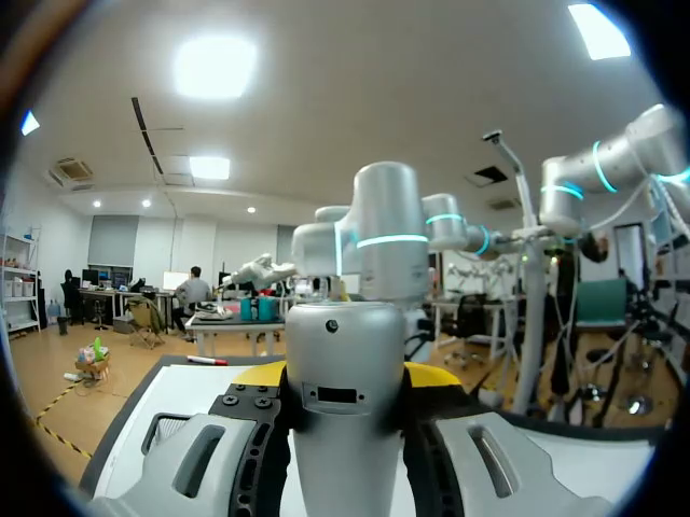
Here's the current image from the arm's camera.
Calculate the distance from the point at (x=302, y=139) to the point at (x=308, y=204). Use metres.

1.973 metres.

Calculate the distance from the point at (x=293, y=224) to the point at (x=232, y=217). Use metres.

1.478 metres.

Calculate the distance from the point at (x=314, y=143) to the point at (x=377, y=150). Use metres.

0.773 metres.

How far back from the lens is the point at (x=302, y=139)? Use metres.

2.308 metres.

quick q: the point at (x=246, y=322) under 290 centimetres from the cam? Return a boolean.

True

